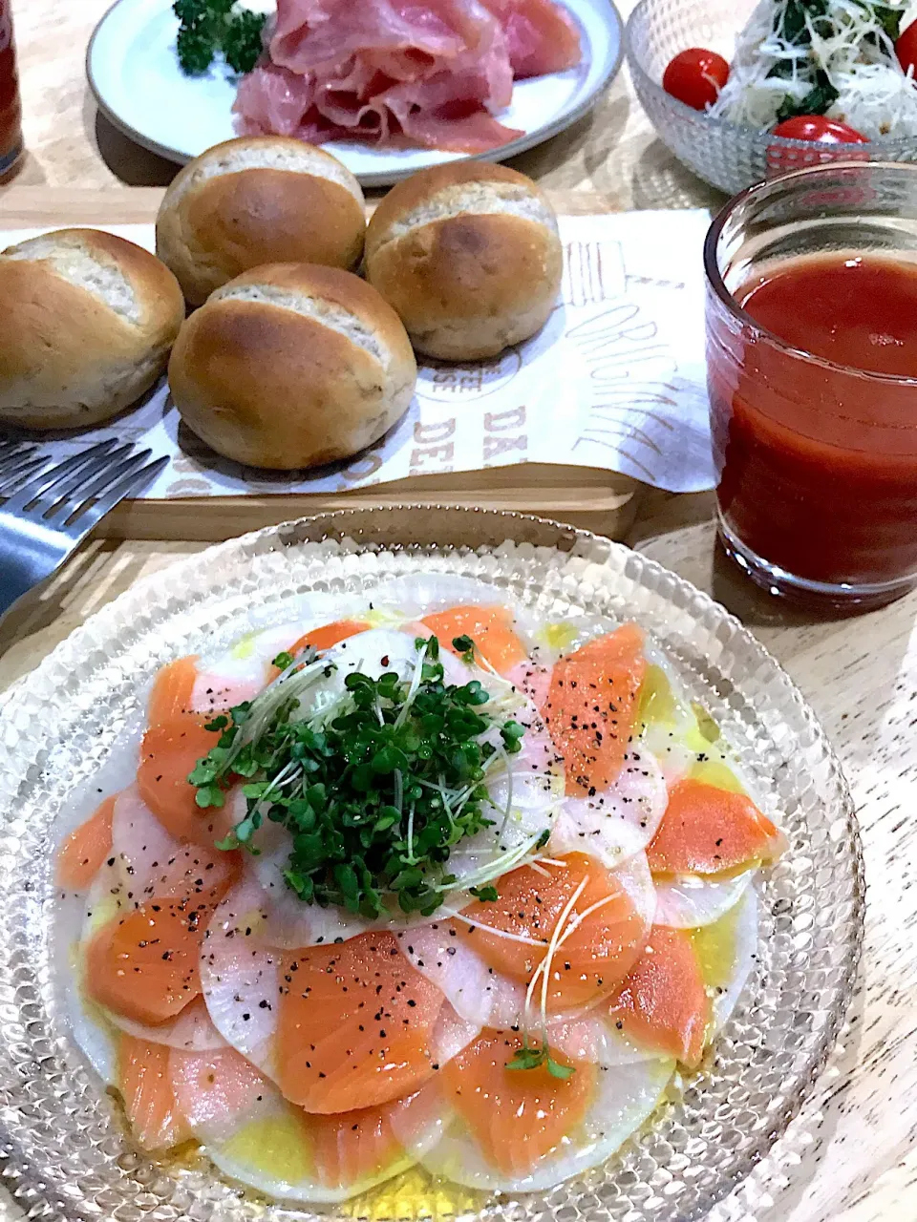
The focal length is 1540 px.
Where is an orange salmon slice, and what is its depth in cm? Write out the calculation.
Location: (540, 921)
Edges: (458, 916), (645, 943)
Size in pixels = sqrt((645 - 458)^2 + (943 - 916)^2) = 189 px
Physical size: about 3.8 cm
Distance from the camera = focal length * physical size / size in pixels = 1540 * 3.8 / 189 = 31.0 cm
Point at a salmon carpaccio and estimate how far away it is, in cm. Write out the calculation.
Location: (458, 979)
Edges: (91, 1013), (776, 825)
Size in pixels = sqrt((776 - 91)^2 + (1013 - 825)^2) = 710 px
Physical size: about 14.3 cm
Distance from the camera = focal length * physical size / size in pixels = 1540 * 14.3 / 710 = 31.0 cm
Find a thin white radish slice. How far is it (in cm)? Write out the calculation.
Location: (566, 1157)
Edges: (417, 1155), (657, 1104)
Size in pixels = sqrt((657 - 417)^2 + (1155 - 1104)^2) = 245 px
Physical size: about 4.7 cm
Distance from the camera = focal length * physical size / size in pixels = 1540 * 4.7 / 245 = 29.5 cm
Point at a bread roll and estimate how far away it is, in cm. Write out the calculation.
Location: (291, 368)
Edges: (169, 380), (414, 356)
Size in pixels = sqrt((414 - 169)^2 + (380 - 356)^2) = 246 px
Physical size: about 6.8 cm
Distance from the camera = focal length * physical size / size in pixels = 1540 * 6.8 / 246 = 42.6 cm
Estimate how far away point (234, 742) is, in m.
0.330
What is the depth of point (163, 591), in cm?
38.1
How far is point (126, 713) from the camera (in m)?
0.364
